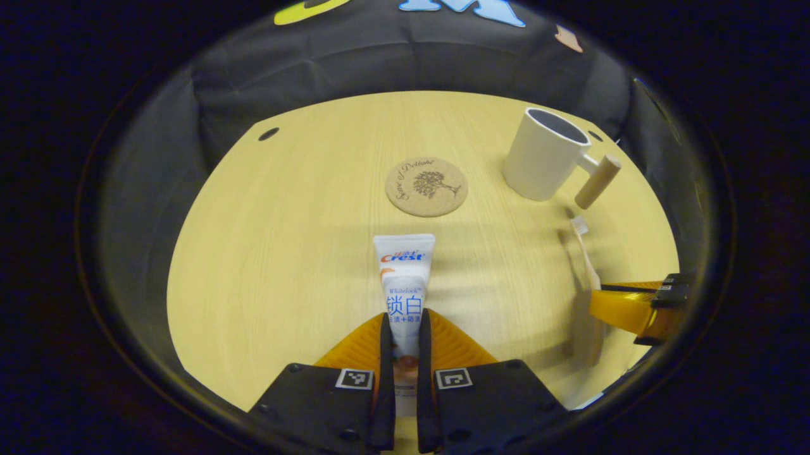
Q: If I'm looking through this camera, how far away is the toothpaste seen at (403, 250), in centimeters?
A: 14.6cm.
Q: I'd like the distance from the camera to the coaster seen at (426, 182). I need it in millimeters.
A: 237mm.
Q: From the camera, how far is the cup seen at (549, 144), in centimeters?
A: 14.5cm.
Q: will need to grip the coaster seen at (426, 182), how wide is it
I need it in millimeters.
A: 99mm.
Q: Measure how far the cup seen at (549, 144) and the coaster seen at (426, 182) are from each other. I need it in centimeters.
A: 15.3cm.
